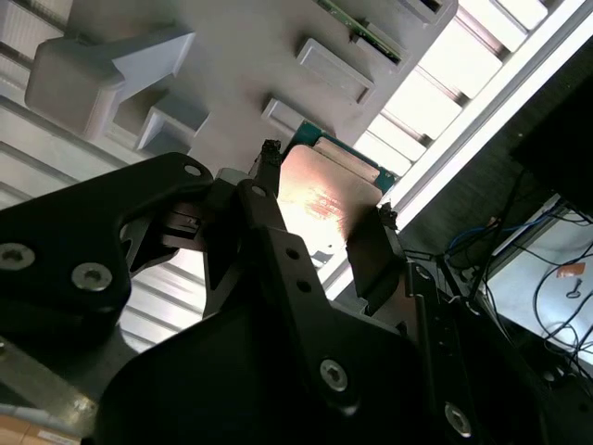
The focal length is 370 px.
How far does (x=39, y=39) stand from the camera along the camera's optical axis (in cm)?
26.1

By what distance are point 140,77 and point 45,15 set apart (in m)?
0.127

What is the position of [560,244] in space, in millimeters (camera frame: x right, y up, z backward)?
(868, -77, -1190)

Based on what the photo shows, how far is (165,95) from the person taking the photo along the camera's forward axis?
0.263 m

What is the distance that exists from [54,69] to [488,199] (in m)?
1.376

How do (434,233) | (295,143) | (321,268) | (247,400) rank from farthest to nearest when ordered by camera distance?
(434,233) > (321,268) > (295,143) > (247,400)

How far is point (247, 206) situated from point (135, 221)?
2.8 cm

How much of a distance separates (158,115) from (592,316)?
1.717 metres

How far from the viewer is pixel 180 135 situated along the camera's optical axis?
11.43 inches

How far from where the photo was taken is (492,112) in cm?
28.6

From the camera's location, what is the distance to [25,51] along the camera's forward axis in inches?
10.46

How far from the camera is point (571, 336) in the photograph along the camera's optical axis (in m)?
1.436

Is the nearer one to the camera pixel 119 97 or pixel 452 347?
pixel 452 347

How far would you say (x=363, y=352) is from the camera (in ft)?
0.255

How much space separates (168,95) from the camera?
0.874ft

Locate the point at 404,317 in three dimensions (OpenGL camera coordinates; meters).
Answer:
(0.030, -0.026, -0.100)

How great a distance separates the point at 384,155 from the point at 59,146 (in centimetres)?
27.1

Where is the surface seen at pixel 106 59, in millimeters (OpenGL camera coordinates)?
(-75, 64, -145)

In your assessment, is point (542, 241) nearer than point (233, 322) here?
No

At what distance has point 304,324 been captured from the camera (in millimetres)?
69

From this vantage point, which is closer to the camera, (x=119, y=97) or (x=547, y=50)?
(x=119, y=97)

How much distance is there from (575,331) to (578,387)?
0.356 metres

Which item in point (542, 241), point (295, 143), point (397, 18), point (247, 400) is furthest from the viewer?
point (542, 241)
